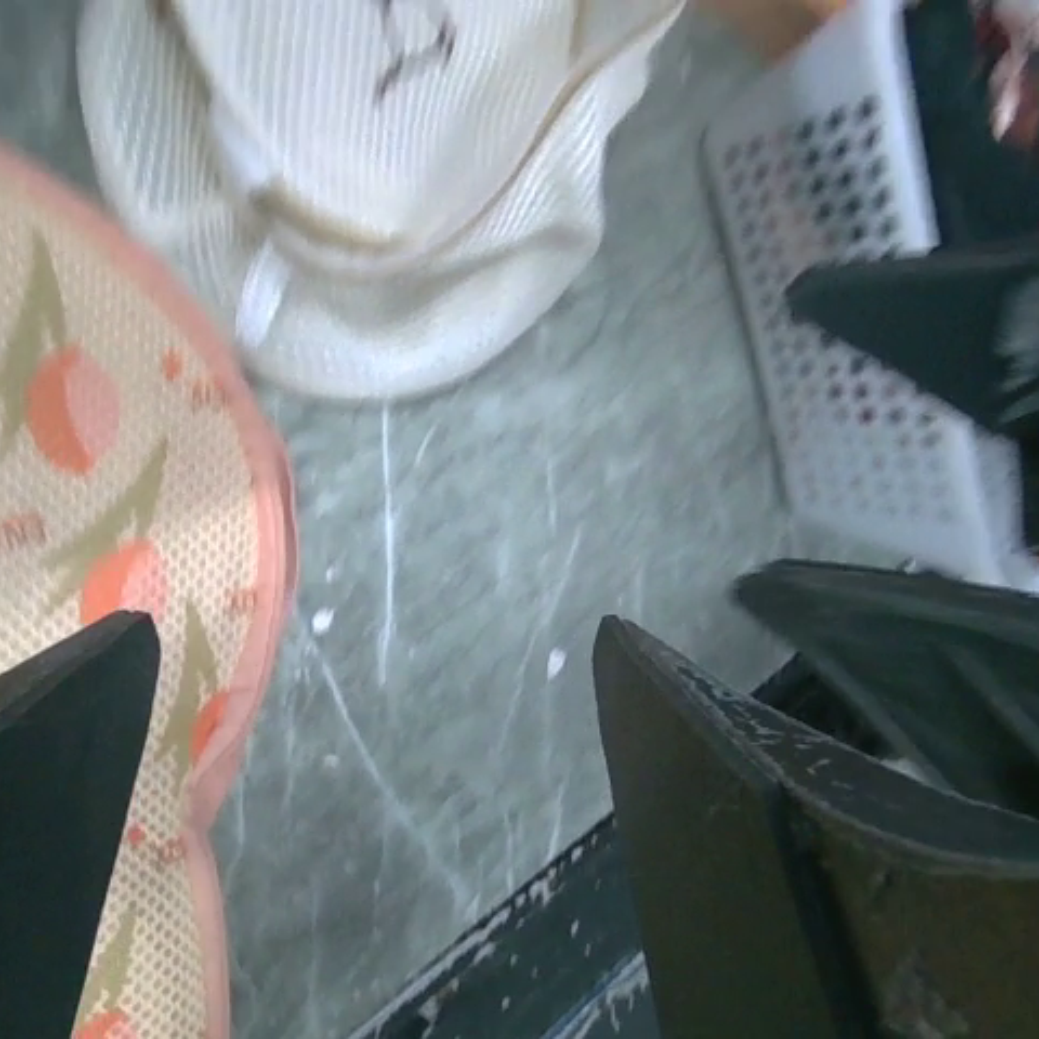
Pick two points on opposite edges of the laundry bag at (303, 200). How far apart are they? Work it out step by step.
Physical size: about 15.0 cm
Opposite edges: (109, 200), (600, 200)
Size in pixels = 600 - 109 = 491 px
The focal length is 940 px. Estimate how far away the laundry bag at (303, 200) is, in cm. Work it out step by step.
Depth = focal length * physical size / size in pixels = 940 * 15.0 / 491 = 28.7 cm
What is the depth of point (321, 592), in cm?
30.4
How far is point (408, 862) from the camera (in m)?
0.327
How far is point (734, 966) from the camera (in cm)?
8.6
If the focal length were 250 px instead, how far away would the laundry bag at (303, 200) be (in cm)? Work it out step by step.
Depth = focal length * physical size / size in pixels = 250 * 15.0 / 491 = 7.6 cm
